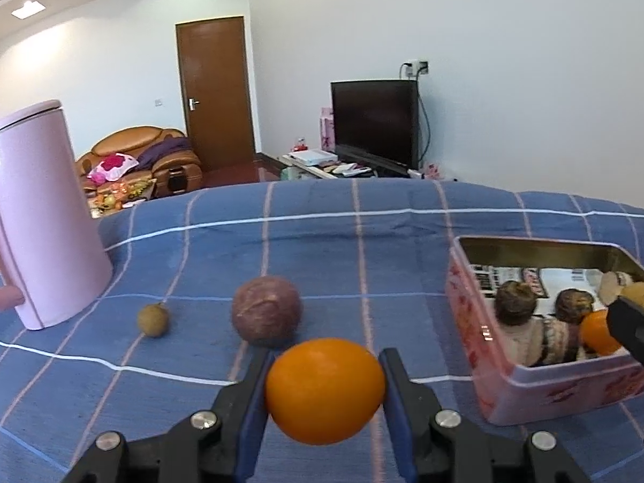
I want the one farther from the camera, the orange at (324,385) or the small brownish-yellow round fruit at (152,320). The small brownish-yellow round fruit
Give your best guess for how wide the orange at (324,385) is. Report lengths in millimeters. 36 mm
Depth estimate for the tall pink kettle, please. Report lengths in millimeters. 241 mm
